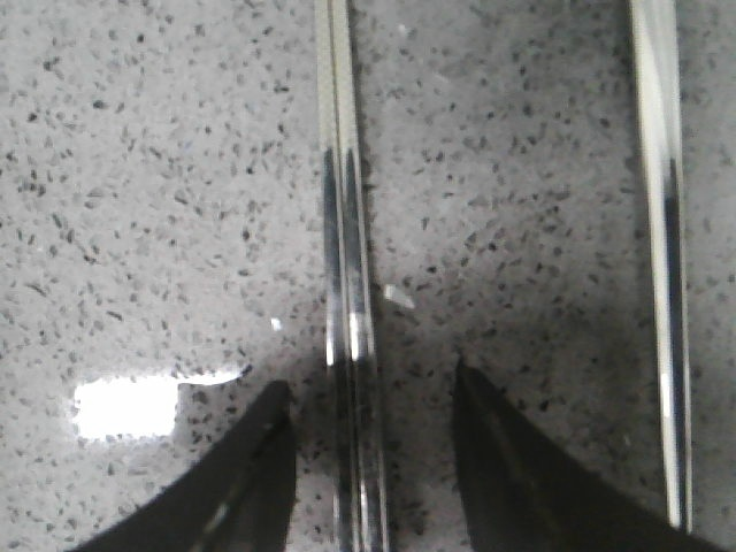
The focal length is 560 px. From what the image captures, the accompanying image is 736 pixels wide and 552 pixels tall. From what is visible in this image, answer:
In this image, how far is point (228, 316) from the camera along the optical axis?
0.127 metres

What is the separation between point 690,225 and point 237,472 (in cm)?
10.3

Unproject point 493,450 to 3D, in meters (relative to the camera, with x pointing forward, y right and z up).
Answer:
(0.086, 0.020, -0.028)

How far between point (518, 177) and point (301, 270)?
51 millimetres

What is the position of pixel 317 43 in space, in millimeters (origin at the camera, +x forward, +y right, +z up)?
(124, -10, 48)

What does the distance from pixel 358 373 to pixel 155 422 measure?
47 millimetres

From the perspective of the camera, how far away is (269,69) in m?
0.125

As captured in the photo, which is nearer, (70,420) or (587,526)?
(587,526)

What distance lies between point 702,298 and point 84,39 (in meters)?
0.146

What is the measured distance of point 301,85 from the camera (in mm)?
124

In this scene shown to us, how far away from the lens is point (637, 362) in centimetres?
12.3

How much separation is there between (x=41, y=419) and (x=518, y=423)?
0.106 metres

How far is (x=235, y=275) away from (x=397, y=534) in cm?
6.8

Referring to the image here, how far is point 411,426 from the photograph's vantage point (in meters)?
0.126

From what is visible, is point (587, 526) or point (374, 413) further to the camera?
point (374, 413)

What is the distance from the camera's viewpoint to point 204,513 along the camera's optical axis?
0.229 ft

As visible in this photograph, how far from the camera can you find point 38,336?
13.0 centimetres

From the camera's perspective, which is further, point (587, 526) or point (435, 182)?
point (435, 182)

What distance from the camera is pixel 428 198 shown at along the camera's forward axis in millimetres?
124

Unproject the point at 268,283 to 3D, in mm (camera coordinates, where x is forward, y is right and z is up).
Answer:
(126, -21, -5)

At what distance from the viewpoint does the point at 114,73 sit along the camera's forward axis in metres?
0.126
